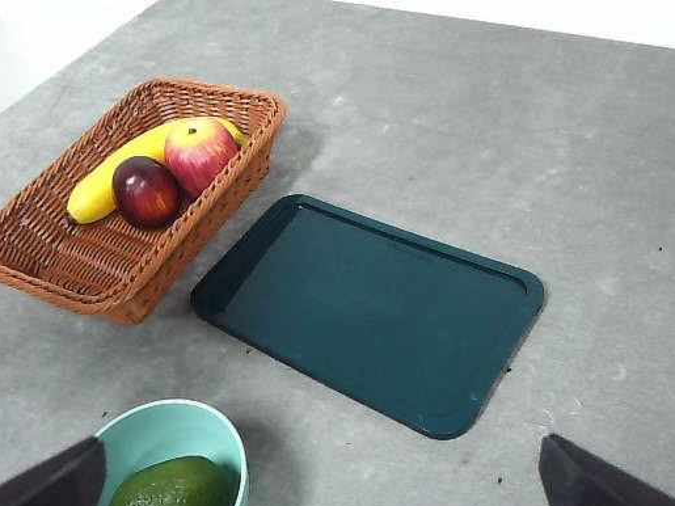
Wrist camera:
For alignment with the dark teal rectangular tray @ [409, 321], what lateral step should the arm take?
a) left by 7 cm
b) right by 7 cm

b

How much more must the gripper move forward for its fingers to be level with the dark teal rectangular tray?
a) 17 cm
b) 9 cm
c) 33 cm
d) 5 cm

c

